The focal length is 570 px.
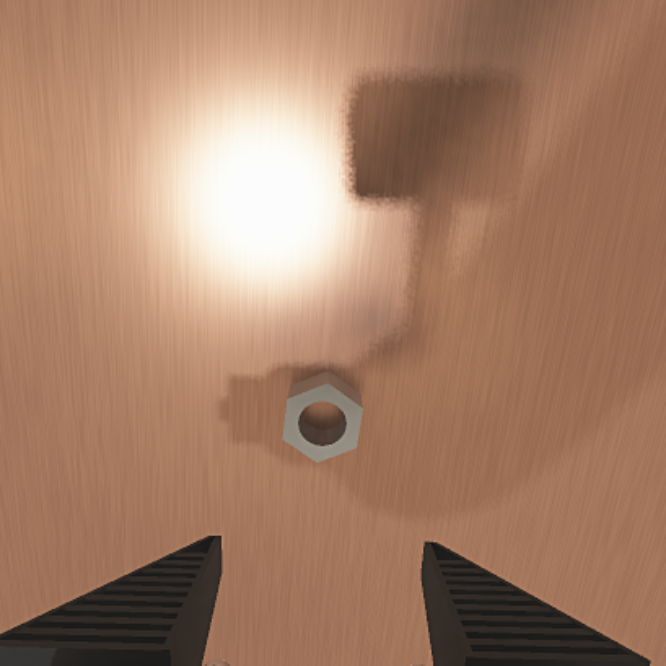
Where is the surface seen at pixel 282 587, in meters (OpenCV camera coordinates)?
(-0.025, 0.129, 0.278)

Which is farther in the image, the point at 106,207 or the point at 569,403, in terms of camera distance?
the point at 569,403

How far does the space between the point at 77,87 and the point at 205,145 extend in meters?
0.05

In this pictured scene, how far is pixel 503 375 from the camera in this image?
0.25m

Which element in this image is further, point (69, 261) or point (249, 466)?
point (249, 466)

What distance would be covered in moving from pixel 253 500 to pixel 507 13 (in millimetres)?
227

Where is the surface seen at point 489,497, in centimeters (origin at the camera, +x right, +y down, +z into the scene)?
(7.5, 7.9, 26.5)

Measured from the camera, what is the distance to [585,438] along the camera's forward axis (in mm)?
258

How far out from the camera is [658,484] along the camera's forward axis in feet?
0.86

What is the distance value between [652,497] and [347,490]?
0.483 ft

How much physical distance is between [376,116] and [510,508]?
0.612 ft

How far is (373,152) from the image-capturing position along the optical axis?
0.23 metres

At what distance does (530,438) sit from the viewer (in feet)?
0.85

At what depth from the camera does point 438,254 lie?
0.24 metres

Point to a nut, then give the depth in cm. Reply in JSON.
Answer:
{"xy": [316, 437], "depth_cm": 24.8}

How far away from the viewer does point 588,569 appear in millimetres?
275

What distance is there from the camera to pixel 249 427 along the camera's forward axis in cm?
25.7
